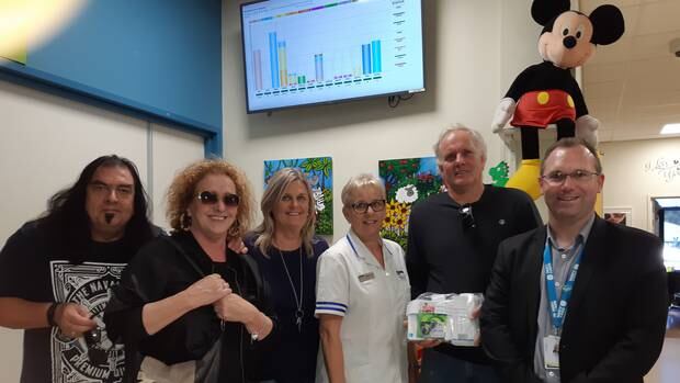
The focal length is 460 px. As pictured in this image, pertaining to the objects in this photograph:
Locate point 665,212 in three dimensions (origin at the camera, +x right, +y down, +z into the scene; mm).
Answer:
(5413, 347, 7645)

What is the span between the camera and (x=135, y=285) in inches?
54.5

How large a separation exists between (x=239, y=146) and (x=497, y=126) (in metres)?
2.09

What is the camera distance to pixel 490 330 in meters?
1.62

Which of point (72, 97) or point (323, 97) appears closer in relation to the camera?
point (72, 97)

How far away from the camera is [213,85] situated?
146 inches

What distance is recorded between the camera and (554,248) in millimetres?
1588

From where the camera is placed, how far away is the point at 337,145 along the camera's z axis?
3436 millimetres

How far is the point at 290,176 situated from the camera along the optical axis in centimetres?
196

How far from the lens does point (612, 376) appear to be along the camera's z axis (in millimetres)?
1364

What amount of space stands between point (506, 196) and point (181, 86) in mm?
2468

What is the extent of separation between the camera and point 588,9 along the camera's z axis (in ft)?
11.7

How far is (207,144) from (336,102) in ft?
3.84

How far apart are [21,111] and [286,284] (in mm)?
1700

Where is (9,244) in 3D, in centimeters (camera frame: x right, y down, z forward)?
(-110, 18, 153)

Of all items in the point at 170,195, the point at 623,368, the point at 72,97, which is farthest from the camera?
the point at 72,97

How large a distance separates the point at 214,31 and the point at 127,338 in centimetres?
296

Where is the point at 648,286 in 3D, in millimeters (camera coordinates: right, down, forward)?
(930, 287, 1383)

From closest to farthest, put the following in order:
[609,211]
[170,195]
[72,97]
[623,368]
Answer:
[623,368]
[170,195]
[72,97]
[609,211]

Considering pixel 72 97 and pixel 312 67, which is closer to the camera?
pixel 72 97

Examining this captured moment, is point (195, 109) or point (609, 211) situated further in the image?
point (609, 211)

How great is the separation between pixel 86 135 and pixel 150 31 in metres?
0.86

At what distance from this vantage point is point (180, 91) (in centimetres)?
333
